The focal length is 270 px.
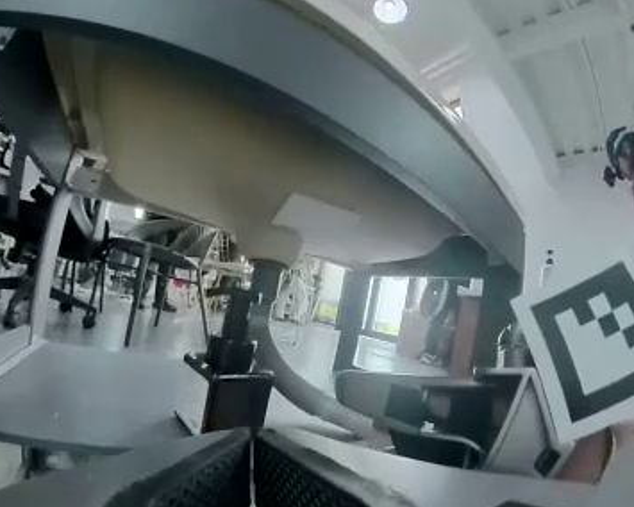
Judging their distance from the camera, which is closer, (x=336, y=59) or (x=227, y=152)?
(x=336, y=59)

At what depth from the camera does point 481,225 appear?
307 mm

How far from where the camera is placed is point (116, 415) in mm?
178

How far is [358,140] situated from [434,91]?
0.119 metres

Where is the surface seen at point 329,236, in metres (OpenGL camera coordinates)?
(0.015, 0.021, -0.336)

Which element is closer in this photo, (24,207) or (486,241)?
(486,241)

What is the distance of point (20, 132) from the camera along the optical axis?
15.9 cm

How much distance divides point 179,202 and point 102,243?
0.962m

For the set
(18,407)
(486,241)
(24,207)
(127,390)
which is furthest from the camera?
(24,207)

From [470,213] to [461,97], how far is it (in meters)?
5.486

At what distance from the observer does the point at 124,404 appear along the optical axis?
0.201 m

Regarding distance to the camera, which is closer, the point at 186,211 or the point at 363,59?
the point at 363,59

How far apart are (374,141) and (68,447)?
0.328 m

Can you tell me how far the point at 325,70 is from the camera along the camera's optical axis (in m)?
0.170

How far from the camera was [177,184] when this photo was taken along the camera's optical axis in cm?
24.5

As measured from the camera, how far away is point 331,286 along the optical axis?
5844 mm

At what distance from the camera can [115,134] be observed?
0.619 feet

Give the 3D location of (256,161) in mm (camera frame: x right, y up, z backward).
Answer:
(-48, 78, -220)

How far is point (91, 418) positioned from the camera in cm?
15.6

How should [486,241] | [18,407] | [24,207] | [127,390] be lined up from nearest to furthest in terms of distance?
1. [18,407]
2. [127,390]
3. [486,241]
4. [24,207]

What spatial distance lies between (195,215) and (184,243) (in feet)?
2.534

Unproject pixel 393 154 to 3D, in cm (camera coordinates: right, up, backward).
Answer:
(6.2, 7.8, -21.7)

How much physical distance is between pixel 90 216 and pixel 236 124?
3.375 ft
